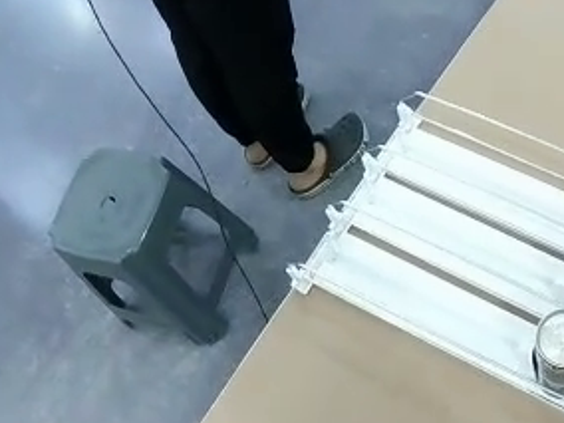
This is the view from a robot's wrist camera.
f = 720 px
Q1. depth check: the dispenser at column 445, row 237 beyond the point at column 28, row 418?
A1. no

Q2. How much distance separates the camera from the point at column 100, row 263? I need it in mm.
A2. 1474 millimetres

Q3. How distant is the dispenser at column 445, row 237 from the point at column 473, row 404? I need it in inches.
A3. 7.1 inches

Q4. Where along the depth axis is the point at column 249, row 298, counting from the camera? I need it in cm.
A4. 178.0 centimetres

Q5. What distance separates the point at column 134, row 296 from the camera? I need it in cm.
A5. 185.3 centimetres

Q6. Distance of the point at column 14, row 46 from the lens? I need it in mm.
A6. 2578 millimetres

